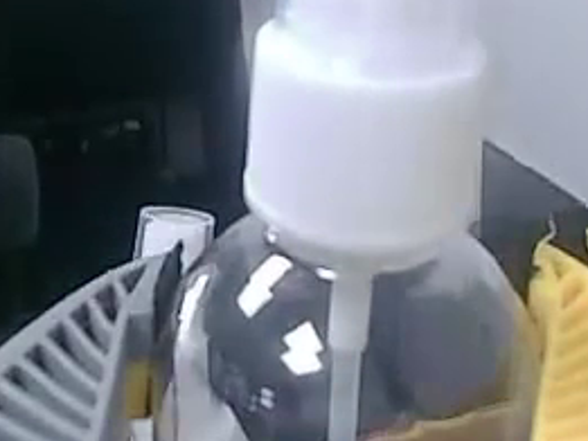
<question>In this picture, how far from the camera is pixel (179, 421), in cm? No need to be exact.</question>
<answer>12 cm.</answer>
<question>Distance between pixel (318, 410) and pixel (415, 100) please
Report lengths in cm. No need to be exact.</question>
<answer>Roughly 4 cm in a straight line.</answer>
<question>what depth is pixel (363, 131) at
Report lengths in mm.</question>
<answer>Looks like 98 mm.</answer>
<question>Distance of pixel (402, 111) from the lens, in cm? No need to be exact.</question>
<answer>Somewhere near 10 cm.</answer>
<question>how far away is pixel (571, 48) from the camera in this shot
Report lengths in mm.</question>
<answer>It's about 1096 mm away.</answer>
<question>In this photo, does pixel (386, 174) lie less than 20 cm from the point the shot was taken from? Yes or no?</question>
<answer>yes</answer>
